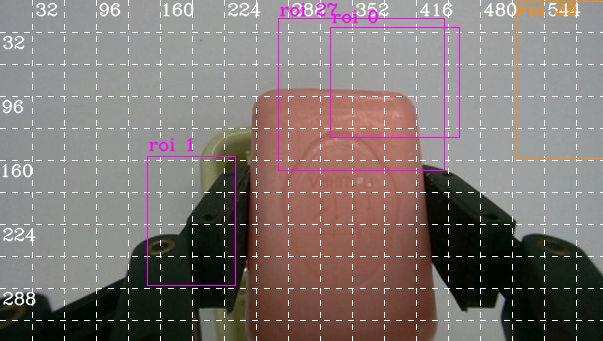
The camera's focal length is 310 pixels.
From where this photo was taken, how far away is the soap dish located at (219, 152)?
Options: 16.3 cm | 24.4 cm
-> 16.3 cm
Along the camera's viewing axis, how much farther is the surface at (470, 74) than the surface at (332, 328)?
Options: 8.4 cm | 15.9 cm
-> 15.9 cm
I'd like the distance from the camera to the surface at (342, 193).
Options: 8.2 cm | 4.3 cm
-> 8.2 cm
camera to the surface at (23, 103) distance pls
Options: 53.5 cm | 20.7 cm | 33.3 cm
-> 20.7 cm
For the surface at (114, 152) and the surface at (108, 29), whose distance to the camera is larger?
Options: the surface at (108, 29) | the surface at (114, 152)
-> the surface at (108, 29)
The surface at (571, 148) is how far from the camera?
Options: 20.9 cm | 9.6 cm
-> 20.9 cm
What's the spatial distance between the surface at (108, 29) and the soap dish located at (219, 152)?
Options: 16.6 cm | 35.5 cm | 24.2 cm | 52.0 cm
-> 16.6 cm
